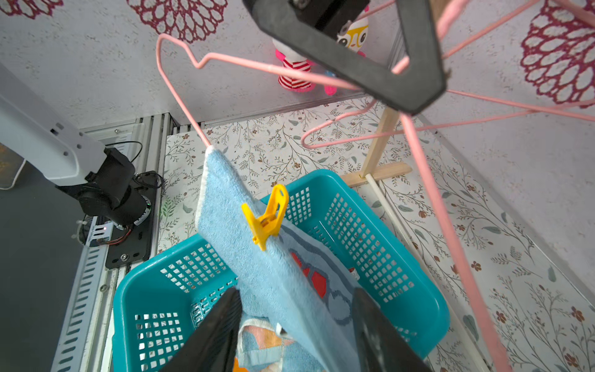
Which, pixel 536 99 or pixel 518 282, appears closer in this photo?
pixel 518 282

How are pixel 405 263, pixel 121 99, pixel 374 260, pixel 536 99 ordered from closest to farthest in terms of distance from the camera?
pixel 405 263, pixel 374 260, pixel 536 99, pixel 121 99

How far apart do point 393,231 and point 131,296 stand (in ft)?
1.434

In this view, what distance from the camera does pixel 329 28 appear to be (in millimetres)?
99

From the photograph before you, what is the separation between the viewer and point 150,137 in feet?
1.872

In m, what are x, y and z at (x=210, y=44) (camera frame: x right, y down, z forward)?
(-0.213, -0.326, 0.527)

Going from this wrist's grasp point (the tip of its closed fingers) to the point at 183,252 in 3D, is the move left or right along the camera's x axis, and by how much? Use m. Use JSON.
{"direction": "left", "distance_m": 0.158}

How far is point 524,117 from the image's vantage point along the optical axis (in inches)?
16.62

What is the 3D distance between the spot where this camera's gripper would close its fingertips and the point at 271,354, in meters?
0.223

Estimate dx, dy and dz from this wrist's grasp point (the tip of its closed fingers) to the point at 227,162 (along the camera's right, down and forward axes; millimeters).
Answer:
(-54, -65, 70)

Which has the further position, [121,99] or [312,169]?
[121,99]

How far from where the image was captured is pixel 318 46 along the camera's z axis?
86 millimetres

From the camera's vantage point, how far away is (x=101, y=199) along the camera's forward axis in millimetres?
324

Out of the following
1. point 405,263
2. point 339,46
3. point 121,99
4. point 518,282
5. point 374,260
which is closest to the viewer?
point 339,46

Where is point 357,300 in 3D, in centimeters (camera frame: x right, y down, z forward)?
(2.6, 4.6, 8.7)

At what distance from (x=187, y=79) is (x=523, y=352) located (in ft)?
2.793

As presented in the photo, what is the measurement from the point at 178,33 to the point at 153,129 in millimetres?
245

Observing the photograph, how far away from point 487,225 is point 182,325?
58.9 centimetres

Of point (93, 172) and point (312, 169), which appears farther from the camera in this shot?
point (312, 169)

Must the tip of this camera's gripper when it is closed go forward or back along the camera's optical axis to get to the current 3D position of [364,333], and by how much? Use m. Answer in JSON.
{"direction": "back", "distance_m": 0.017}

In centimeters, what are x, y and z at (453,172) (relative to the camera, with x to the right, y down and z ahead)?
(38.2, -2.2, 50.1)

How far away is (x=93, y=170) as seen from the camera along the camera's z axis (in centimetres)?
29.7

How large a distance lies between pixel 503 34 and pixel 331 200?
1.561 feet

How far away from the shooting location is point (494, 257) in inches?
15.35

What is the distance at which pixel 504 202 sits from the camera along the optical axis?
474 mm

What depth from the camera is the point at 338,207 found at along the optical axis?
1.206 feet

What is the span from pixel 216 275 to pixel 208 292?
0.028m
